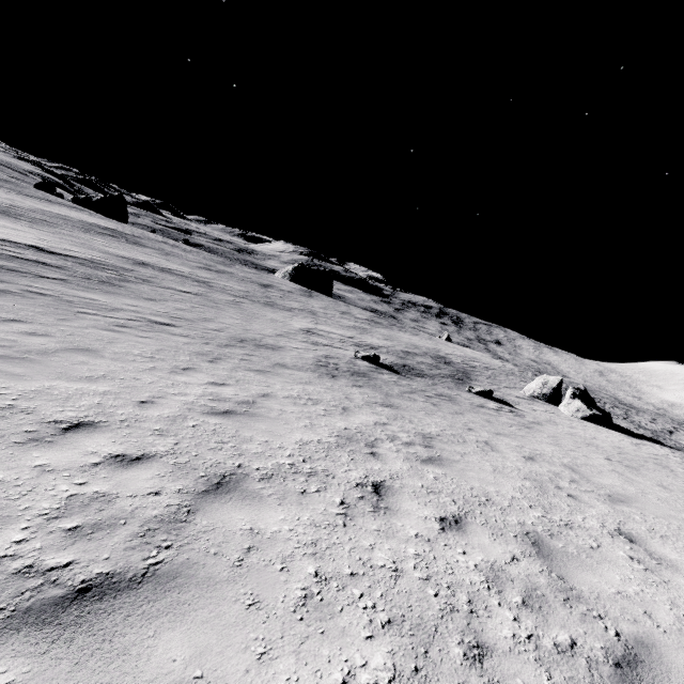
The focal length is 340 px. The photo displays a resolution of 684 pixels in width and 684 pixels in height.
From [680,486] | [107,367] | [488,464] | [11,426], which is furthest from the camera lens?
[680,486]

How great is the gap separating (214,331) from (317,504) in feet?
37.6

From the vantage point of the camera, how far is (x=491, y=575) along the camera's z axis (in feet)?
11.8

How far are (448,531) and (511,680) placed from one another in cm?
182

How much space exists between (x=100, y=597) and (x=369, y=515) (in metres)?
2.72

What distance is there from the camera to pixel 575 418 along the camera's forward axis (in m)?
22.3

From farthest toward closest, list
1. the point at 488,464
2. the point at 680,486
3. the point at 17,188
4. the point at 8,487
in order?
the point at 17,188 > the point at 680,486 > the point at 488,464 > the point at 8,487

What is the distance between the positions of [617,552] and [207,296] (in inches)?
915

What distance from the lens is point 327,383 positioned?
1173cm

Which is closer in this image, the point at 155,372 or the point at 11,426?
the point at 11,426

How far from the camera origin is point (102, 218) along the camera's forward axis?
2306 inches

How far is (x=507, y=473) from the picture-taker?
723cm

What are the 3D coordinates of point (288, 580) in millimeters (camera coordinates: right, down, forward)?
(-448, 1983, 2840)

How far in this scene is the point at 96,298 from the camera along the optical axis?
43.0 ft

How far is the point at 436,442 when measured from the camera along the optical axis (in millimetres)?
8234

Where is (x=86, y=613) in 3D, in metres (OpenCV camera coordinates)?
(-1.63, 1.73, 2.18)

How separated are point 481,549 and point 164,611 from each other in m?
3.39

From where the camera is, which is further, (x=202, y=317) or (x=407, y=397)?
(x=202, y=317)

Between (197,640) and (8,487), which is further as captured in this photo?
(8,487)

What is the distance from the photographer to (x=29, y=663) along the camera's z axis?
6.06 feet

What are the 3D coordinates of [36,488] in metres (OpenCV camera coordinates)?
(-2.85, 1.37, 3.20)

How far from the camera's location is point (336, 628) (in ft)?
8.20

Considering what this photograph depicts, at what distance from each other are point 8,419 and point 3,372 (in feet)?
6.31
